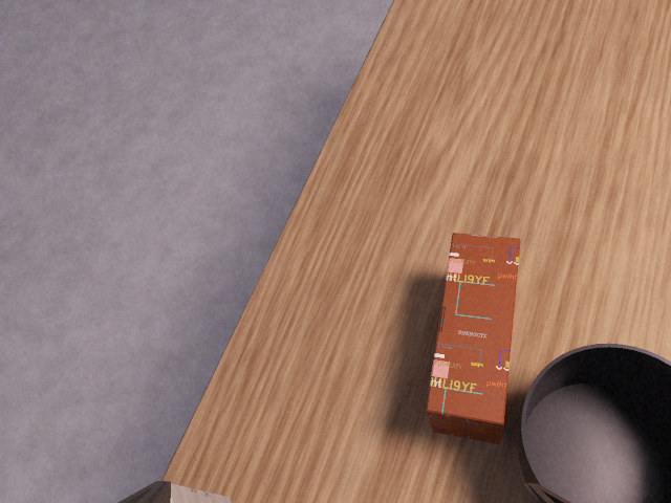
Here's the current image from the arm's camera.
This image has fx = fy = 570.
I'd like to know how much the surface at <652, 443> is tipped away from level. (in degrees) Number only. 0
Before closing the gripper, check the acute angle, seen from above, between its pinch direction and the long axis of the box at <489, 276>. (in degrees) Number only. 78
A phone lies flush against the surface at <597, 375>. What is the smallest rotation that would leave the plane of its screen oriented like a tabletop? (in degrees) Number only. 87
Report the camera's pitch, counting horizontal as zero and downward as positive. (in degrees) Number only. 59
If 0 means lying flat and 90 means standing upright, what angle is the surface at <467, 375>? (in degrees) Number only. 0
